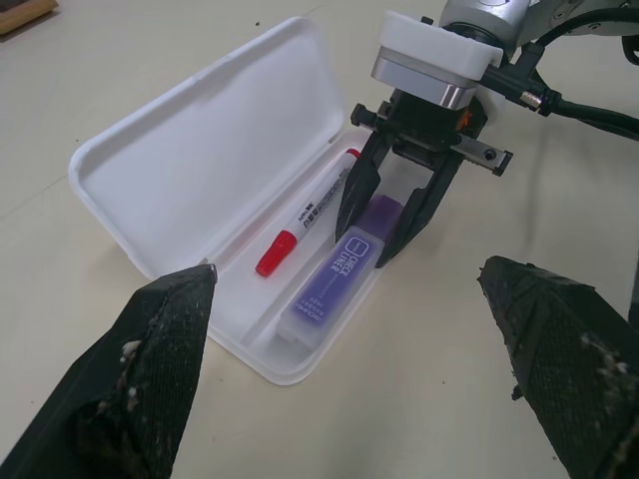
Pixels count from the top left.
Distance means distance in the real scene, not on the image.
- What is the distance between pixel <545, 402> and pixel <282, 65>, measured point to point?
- 255 millimetres
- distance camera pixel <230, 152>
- 249 millimetres
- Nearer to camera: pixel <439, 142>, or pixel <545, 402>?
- pixel <545, 402>
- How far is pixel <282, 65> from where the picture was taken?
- 268 millimetres
